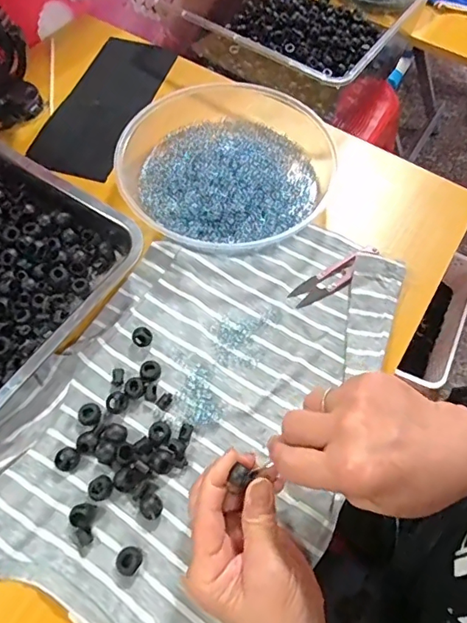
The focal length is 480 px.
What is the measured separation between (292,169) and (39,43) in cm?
40.0

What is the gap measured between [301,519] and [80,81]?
55.3 cm

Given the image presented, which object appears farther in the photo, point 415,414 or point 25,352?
point 25,352

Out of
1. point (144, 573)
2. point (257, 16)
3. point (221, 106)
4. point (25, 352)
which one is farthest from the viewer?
point (257, 16)

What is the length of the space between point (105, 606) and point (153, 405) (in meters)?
0.140

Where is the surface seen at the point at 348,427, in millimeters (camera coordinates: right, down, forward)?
(68, 68, 284)

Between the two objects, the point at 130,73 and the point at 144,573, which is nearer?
the point at 144,573

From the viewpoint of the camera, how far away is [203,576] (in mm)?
310

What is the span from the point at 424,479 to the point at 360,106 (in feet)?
1.778

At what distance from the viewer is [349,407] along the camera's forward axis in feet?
0.952

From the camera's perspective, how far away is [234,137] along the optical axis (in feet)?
1.719

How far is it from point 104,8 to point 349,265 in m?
0.562

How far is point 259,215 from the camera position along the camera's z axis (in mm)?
475

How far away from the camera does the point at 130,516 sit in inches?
14.89

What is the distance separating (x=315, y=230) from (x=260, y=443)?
219 millimetres

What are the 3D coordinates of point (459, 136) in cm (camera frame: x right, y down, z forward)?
(64.0, -49.5, 127.8)

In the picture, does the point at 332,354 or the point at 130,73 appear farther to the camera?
the point at 130,73

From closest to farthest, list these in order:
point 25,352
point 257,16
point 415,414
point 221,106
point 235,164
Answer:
point 415,414 → point 25,352 → point 235,164 → point 221,106 → point 257,16

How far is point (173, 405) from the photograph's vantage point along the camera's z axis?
413 mm

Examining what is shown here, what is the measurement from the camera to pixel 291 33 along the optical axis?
2.109ft

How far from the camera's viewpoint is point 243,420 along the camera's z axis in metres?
0.407

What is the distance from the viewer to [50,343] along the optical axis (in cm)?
39.8

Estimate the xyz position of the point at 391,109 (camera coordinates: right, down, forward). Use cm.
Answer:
(25.2, -32.2, 72.4)
